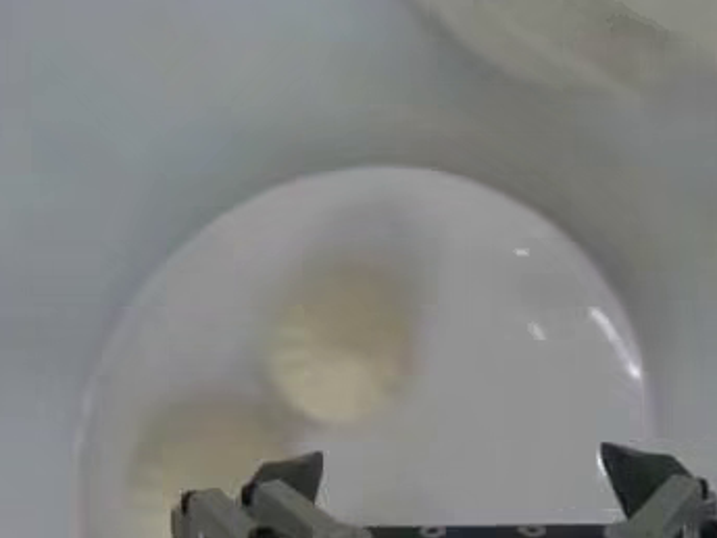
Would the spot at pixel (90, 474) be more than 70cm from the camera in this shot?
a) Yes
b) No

b)

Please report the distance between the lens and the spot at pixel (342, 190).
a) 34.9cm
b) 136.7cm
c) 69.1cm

a)

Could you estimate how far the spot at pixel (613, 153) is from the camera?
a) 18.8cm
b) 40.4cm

b)

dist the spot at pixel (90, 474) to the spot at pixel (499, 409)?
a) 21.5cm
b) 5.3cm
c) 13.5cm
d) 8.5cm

a)

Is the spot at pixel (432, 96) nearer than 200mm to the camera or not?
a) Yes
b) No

b)

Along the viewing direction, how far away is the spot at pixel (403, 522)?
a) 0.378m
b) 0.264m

a)

